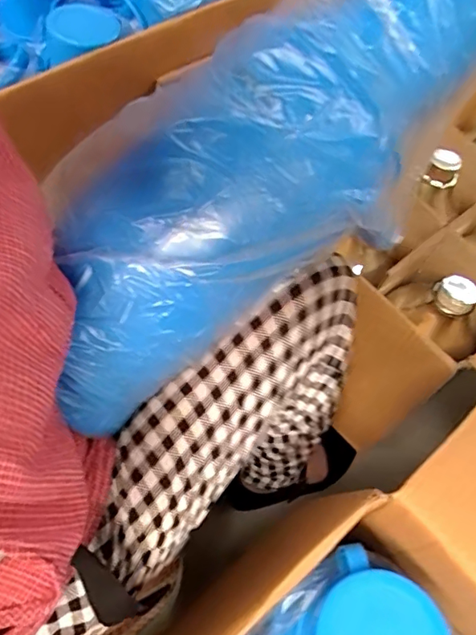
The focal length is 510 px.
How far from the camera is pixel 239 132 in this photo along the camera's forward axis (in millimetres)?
313

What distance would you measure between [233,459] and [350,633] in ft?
0.515

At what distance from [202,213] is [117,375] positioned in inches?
4.98

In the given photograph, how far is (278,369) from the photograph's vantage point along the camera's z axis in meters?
0.418

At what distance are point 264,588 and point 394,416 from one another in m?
0.297

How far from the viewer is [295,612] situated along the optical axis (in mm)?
450

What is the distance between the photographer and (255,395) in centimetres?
41.5

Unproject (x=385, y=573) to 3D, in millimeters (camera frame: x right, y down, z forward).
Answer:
(116, 201, 402)

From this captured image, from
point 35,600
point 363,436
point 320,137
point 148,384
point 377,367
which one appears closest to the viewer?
point 35,600

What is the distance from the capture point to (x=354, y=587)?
40.7 cm

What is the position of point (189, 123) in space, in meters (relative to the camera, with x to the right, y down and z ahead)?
(-0.030, -0.121, 0.315)

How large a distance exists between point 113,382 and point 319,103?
228 millimetres

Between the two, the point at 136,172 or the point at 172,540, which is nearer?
the point at 136,172

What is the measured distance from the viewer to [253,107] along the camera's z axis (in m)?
0.316

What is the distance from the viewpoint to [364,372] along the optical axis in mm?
593

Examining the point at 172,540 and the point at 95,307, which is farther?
the point at 172,540

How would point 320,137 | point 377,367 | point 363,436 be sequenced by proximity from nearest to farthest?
point 320,137 < point 377,367 < point 363,436

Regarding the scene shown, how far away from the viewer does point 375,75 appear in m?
0.313

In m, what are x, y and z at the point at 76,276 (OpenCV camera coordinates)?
(-0.108, -0.027, 0.339)

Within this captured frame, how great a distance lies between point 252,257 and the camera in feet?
1.106

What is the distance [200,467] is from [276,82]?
28.3 cm

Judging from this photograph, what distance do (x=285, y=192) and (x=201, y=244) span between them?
0.205 ft

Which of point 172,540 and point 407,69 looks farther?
point 172,540
